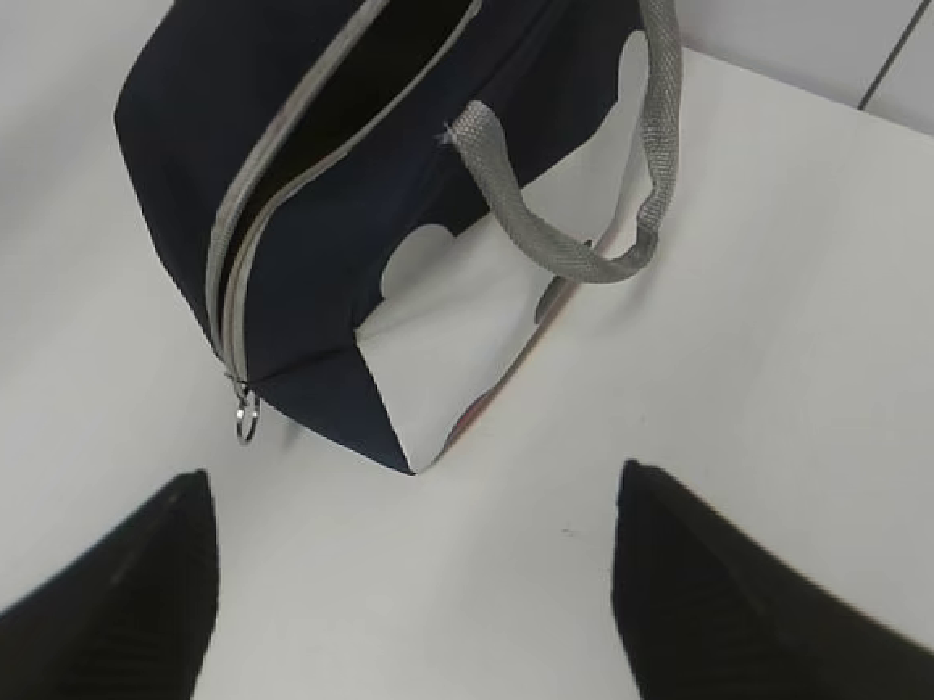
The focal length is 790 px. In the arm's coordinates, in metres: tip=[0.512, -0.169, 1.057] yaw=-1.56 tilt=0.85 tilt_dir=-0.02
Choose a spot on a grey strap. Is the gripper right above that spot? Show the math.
Grey strap: at (476, 133)
Spot straight below the gripper: (382, 655)
Gap right in the image ≈ 0.023 m
Gap up in the image ≈ 0.133 m
Image right, in the arm's axes = (cos(yaw), sin(yaw)) = (cos(-1.56), sin(-1.56)) = (0.011, -1.000)
Image up, in the arm's axes = (-sin(yaw), cos(yaw)) = (1.000, 0.011)
Move = gap right · image right + gap up · image up = 0.023 · (0.011, -1.000) + 0.133 · (1.000, 0.011) = (0.133, -0.022) m
New position = tip + move = (0.512, -0.169) + (0.133, -0.022) = (0.645, -0.191) m
Distance to move = √(0.133² + (-0.022)²) = 0.135 m
Lined up (within 0.02 m)? 0.135 ≥ 0.02, so no
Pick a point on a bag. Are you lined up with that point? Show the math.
Bag: at (318, 154)
Spot straight below the gripper: (382, 655)
Gap right in the image ≈ -0.024 m
Gap up in the image ≈ 0.134 m
Image right, in the arm's axes = (cos(yaw), sin(yaw)) = (cos(-1.56), sin(-1.56)) = (0.011, -1.000)
Image up, in the arm's axes = (-sin(yaw), cos(yaw)) = (1.000, 0.011)
Move = gap right · image right + gap up · image up = -0.024 · (0.011, -1.000) + 0.134 · (1.000, 0.011) = (0.134, 0.025) m
New position = tip + move = (0.512, -0.169) + (0.134, 0.025) = (0.646, -0.144) m
Distance to move = √(0.134² + 0.025²) = 0.136 m
Lined up (within 0.02 m)? 0.136 ≥ 0.02, so no
